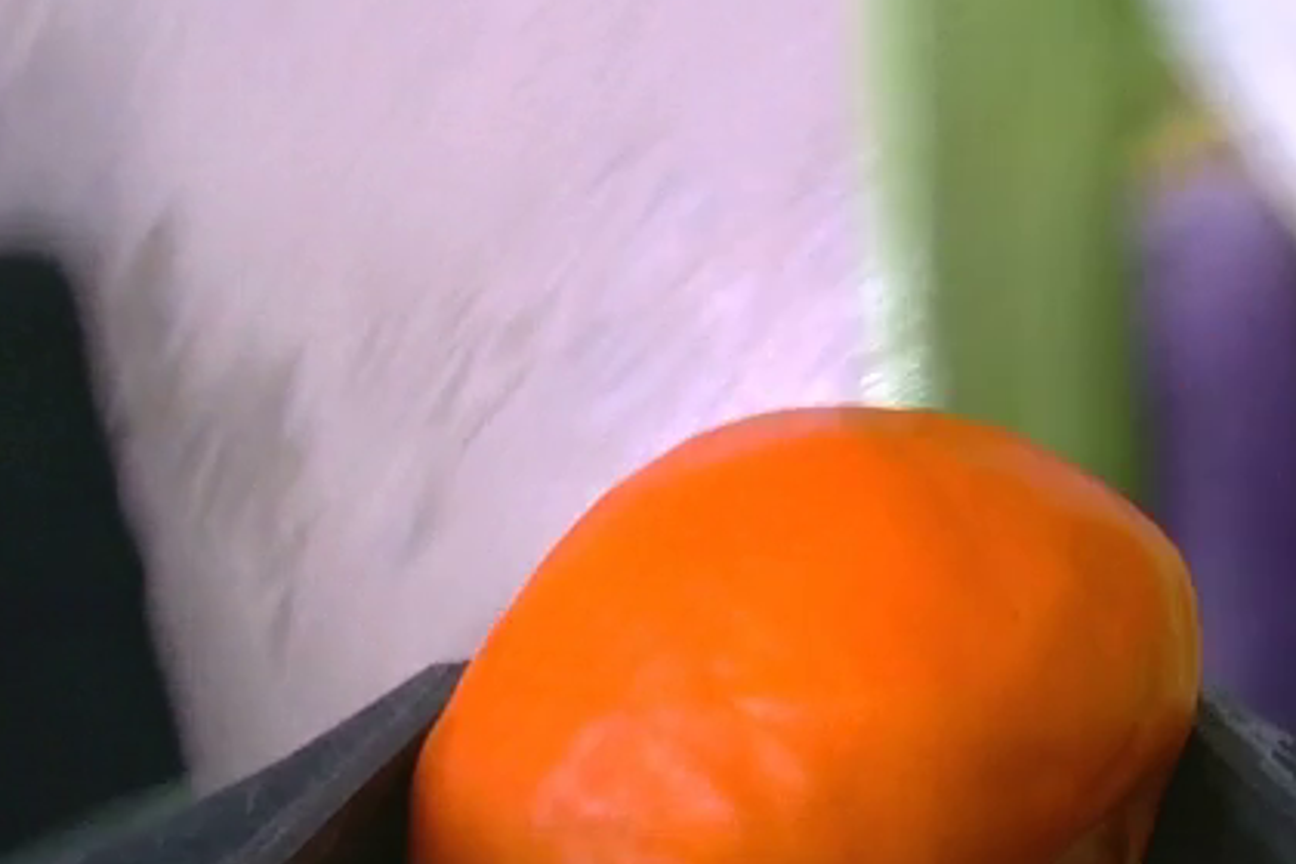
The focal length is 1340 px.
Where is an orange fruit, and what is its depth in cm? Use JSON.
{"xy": [813, 726], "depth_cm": 8.7}
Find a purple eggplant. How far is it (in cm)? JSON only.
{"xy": [1257, 495], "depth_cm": 23.3}
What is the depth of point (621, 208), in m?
0.368
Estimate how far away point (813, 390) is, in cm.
33.8
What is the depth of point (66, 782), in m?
0.494
